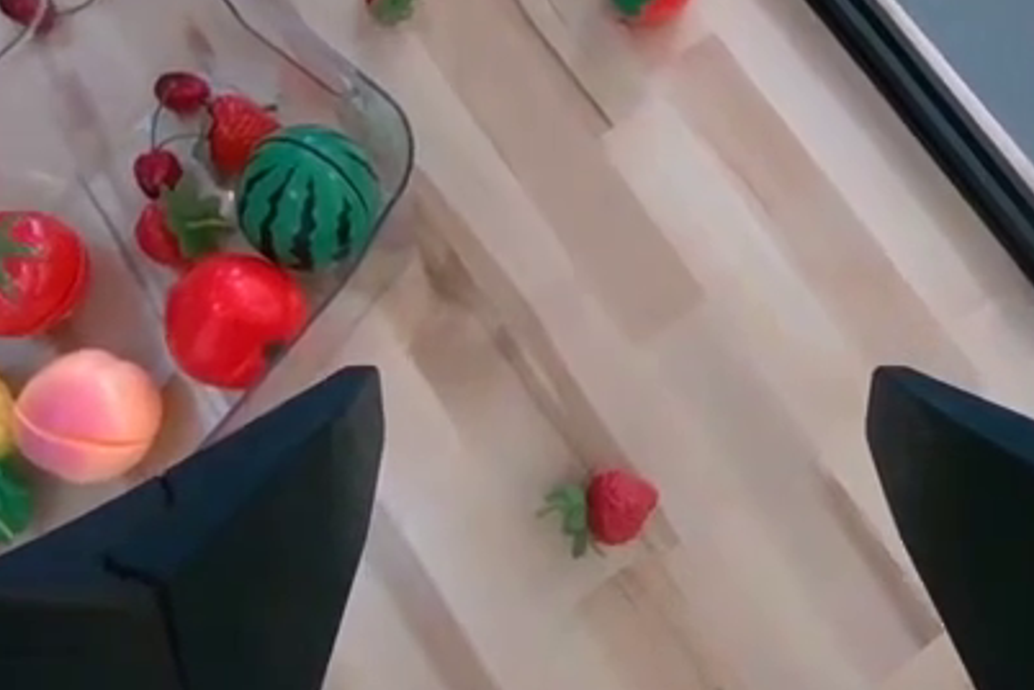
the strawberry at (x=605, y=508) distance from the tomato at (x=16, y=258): 26.2 centimetres.
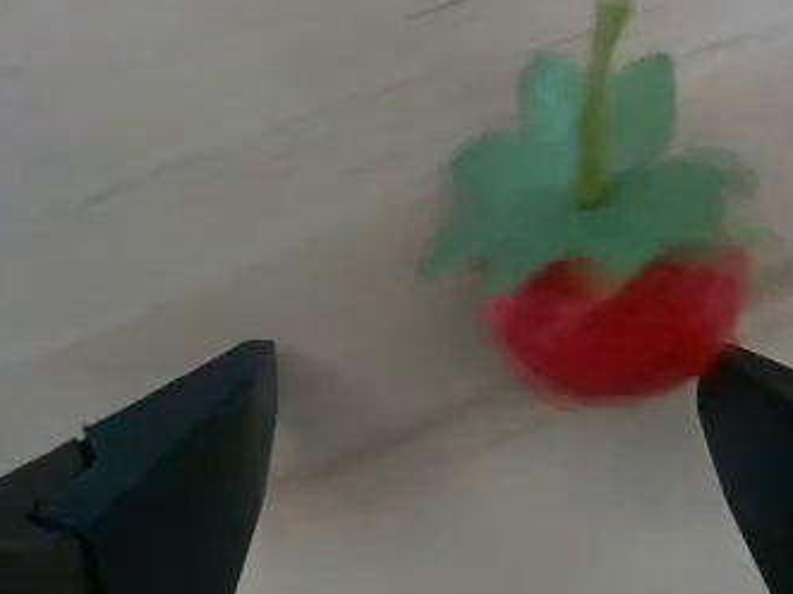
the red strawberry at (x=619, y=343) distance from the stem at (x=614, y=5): 4.5 centimetres.
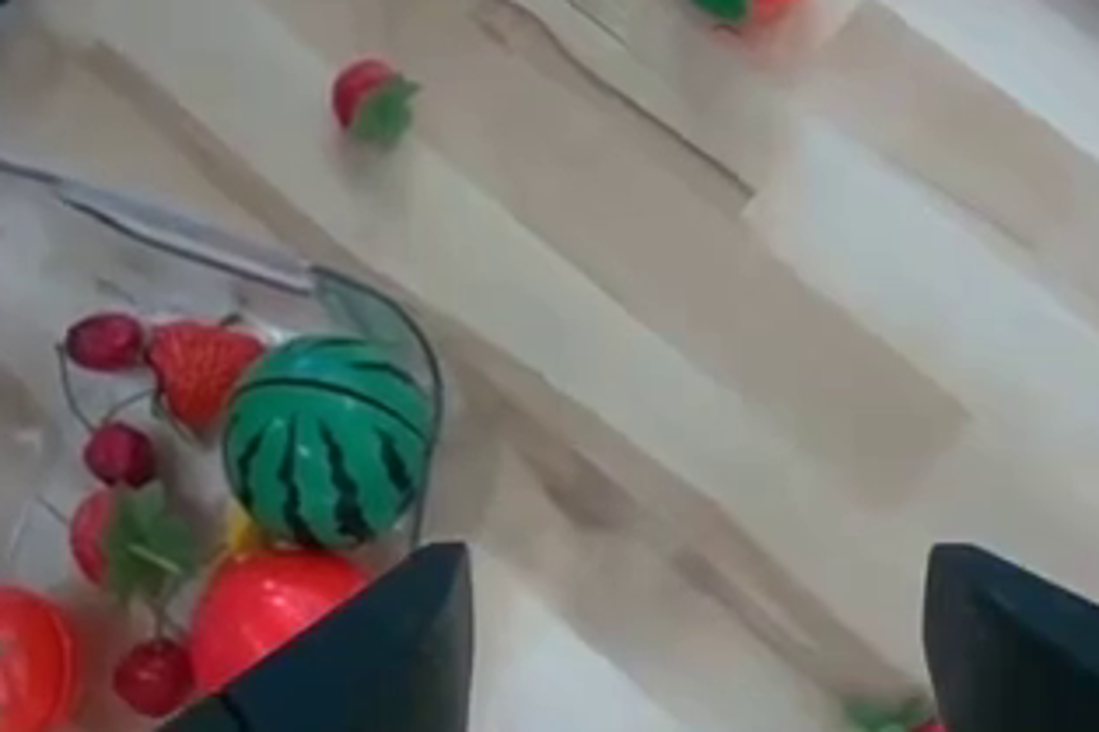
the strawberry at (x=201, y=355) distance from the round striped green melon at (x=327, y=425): 7.1 centimetres.
